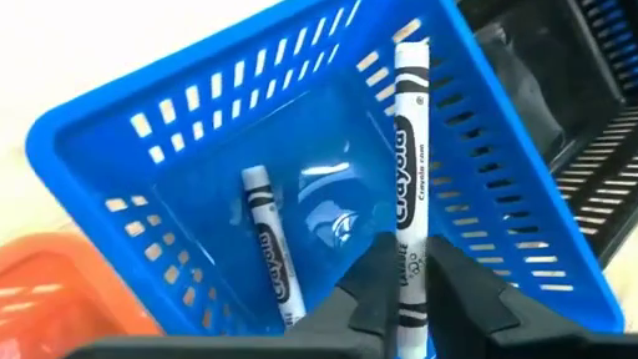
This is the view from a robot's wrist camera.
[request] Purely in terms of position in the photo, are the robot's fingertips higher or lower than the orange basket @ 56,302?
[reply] higher
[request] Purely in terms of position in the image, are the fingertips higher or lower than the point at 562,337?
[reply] higher
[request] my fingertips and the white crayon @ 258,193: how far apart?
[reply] 6 centimetres
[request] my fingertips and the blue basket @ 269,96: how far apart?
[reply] 7 centimetres
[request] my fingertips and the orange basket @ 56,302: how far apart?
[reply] 11 centimetres
